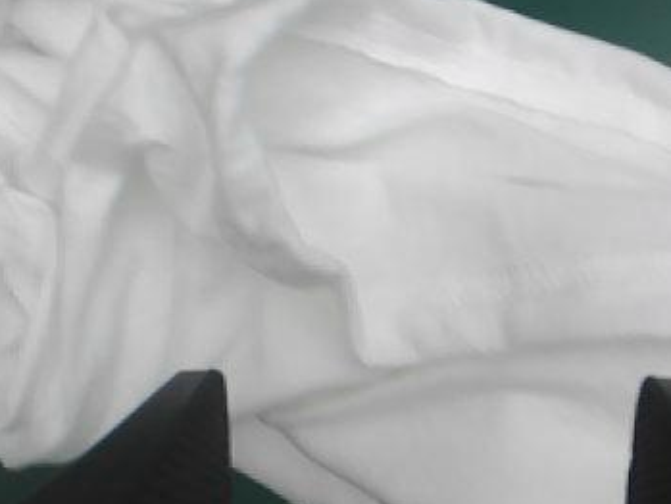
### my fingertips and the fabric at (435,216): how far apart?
about 10.2 cm

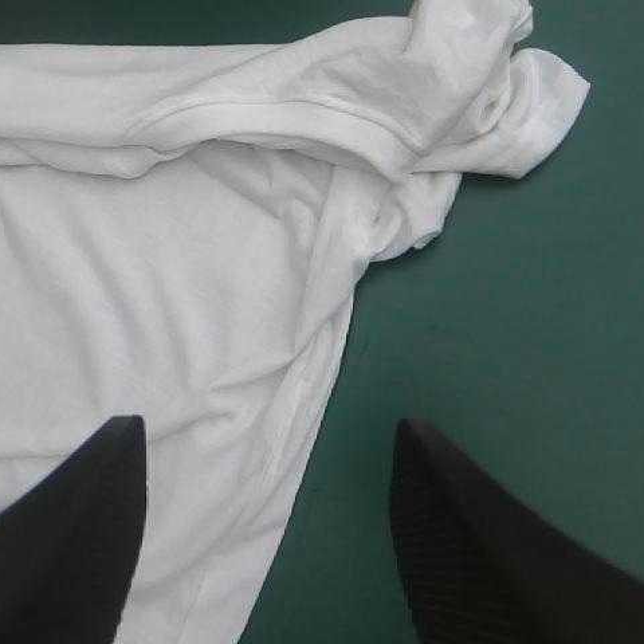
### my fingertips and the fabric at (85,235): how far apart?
about 30.5 cm

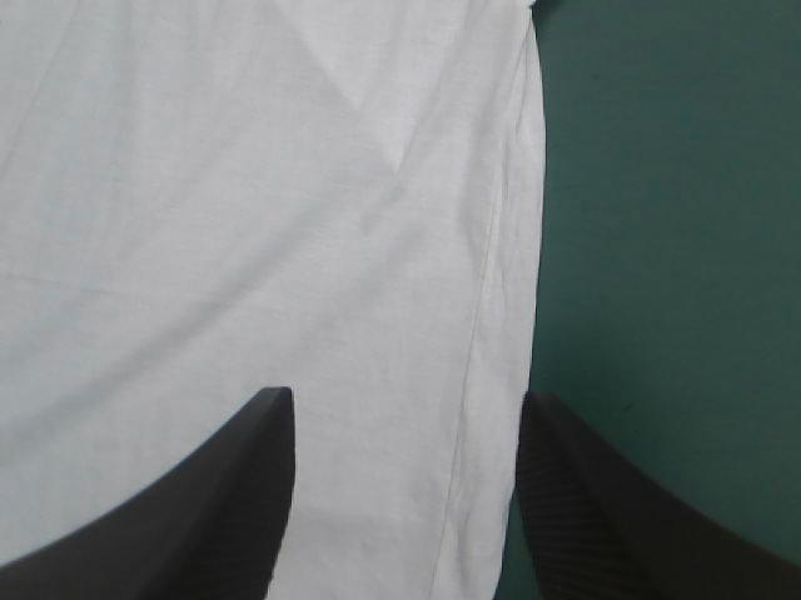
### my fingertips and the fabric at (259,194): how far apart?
about 23.0 cm

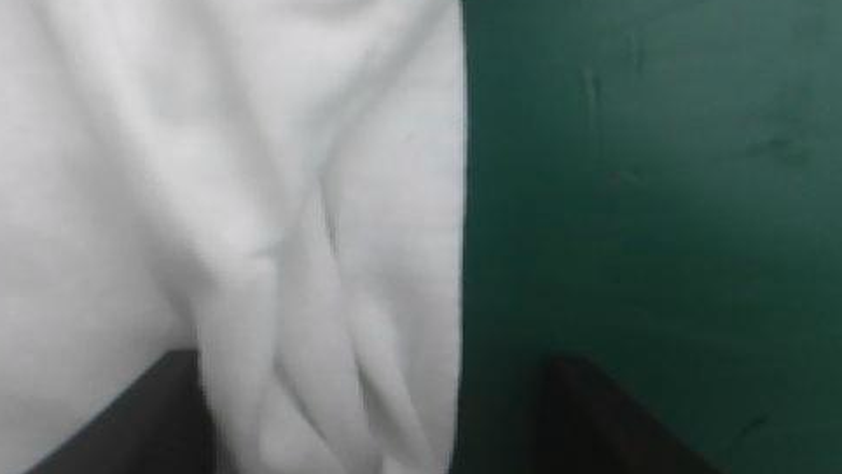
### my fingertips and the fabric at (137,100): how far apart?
about 5.5 cm

